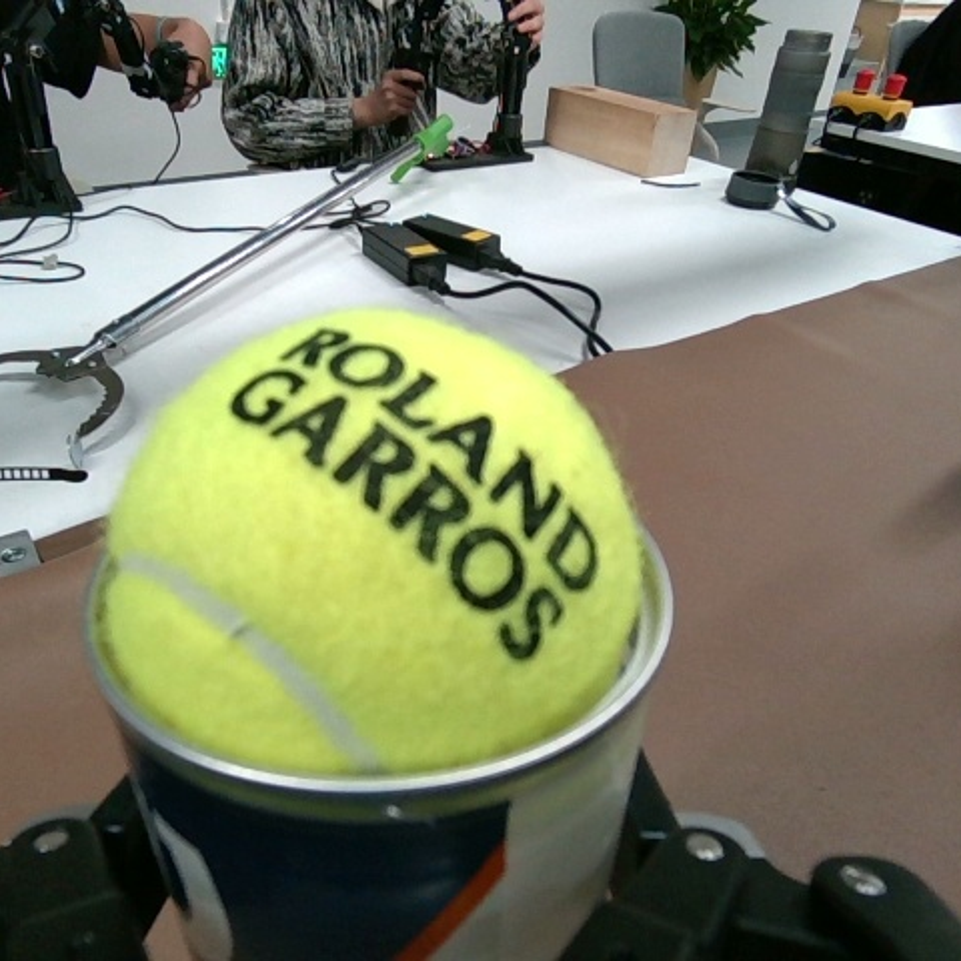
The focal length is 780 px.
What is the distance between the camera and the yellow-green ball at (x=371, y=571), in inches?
3.0 in

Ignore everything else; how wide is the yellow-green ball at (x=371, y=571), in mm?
61 mm

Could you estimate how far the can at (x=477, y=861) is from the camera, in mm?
86 mm

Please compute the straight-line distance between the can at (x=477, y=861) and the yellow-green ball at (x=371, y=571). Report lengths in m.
0.037 m

